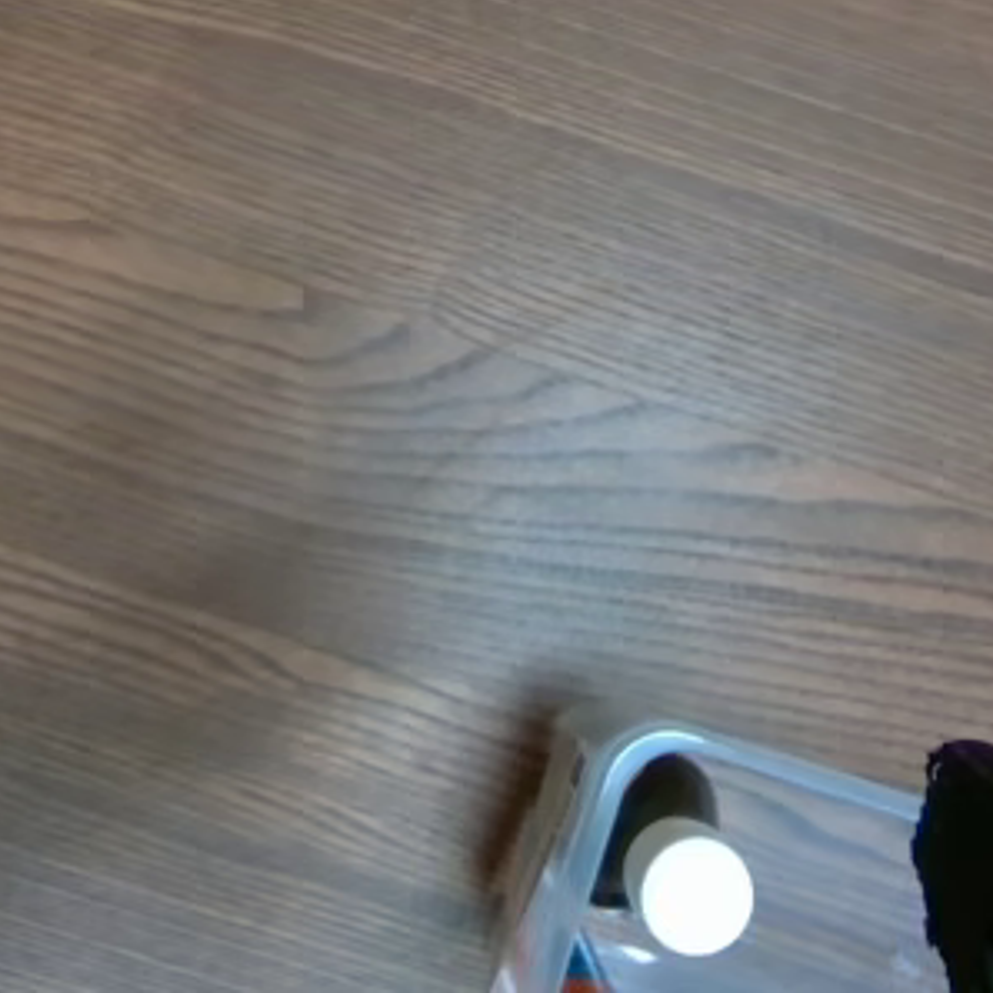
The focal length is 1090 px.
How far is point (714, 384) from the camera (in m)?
0.410
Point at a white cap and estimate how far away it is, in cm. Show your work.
Pixel: (688, 878)
Endpoints: (647, 926), (728, 846)
Size in pixels = √((728 − 647)² + (926 − 846)²) = 114 px
Actual size ≈ 2.9 cm
Depth = focal length × actual size / size in pixels = 1090 × 2.9 / 114 = 27.7 cm
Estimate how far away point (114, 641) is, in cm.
38.4
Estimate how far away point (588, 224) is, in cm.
41.2
